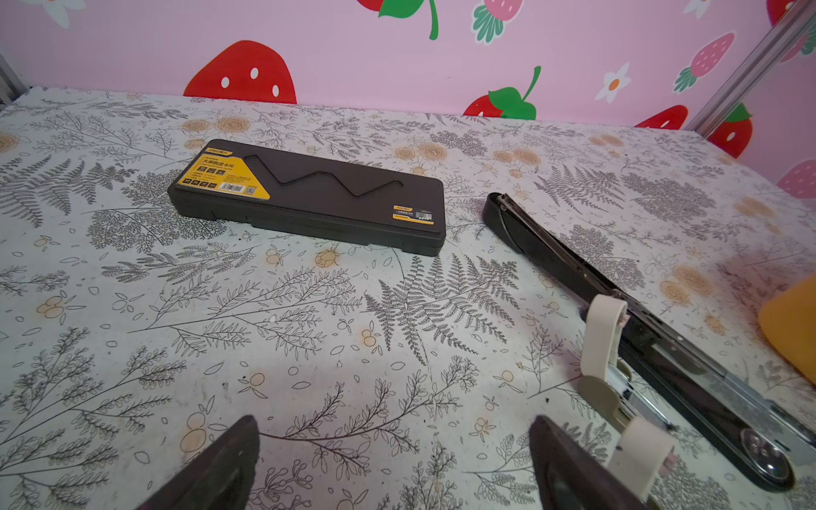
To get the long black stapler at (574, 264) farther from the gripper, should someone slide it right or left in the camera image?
Right
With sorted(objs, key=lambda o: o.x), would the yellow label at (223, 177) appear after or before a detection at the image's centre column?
Before
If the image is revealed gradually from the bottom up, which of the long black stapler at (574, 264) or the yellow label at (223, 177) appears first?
The long black stapler
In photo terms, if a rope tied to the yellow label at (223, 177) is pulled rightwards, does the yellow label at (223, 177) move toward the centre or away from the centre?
Toward the centre
